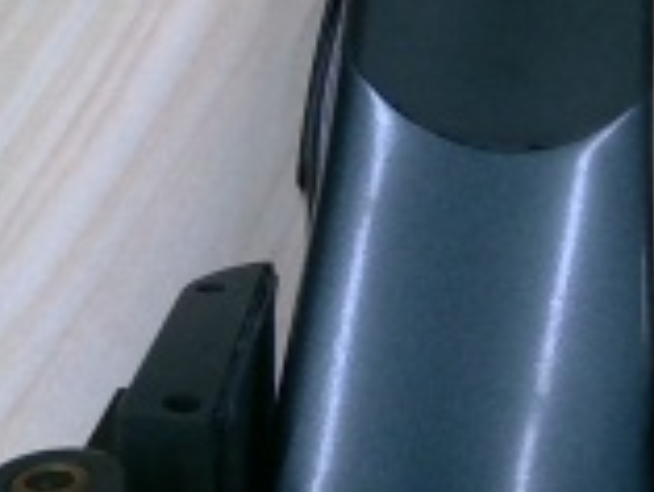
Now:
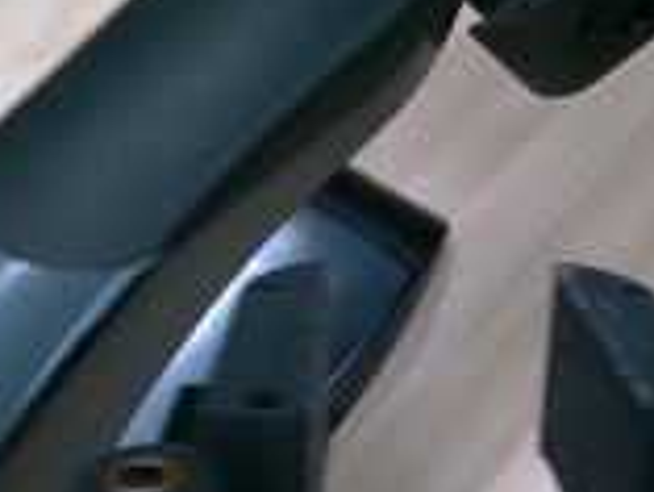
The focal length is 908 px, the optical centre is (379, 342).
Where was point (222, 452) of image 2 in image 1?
on the gripper
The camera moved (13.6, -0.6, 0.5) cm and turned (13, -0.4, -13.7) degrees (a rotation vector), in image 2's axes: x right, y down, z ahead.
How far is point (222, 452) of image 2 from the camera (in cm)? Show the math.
In image 1: it moves with the camera, so can't triangulate
Estimated depth: about 7.9 cm
